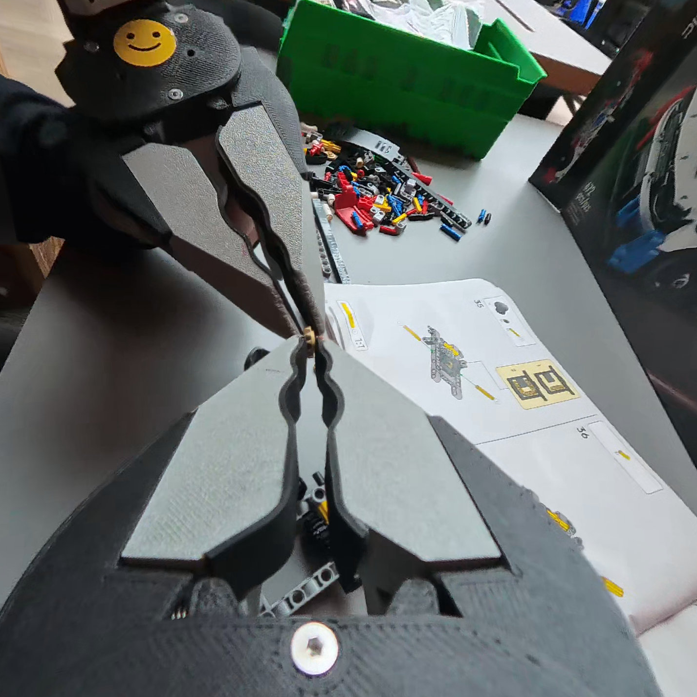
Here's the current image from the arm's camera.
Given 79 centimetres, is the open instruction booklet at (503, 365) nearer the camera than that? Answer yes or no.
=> Yes.
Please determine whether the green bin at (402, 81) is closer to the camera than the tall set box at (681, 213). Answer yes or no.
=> No.
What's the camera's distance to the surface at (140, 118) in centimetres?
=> 15.9 centimetres.
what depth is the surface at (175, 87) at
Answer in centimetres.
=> 16.6 centimetres.
